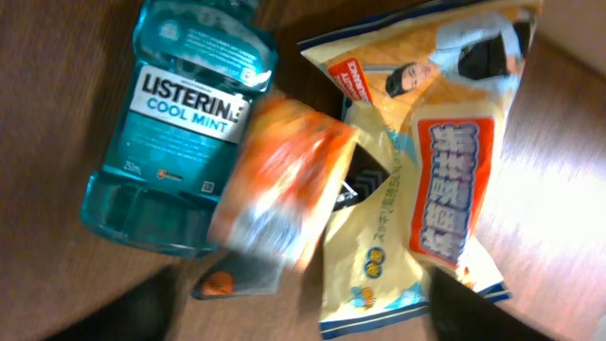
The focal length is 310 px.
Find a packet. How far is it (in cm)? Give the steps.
Location: (275, 207)
Endpoints: (255, 256), (313, 111)
Size in the image = √((313 - 255)² + (256 - 111)²) = 156 px
True size ≈ 8.3 cm
Distance from the camera = focal length · true size / size in the image = 310 · 8.3 / 156 = 16.5 cm
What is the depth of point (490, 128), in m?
0.15
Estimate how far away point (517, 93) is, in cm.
24.0
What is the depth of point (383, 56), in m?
0.17
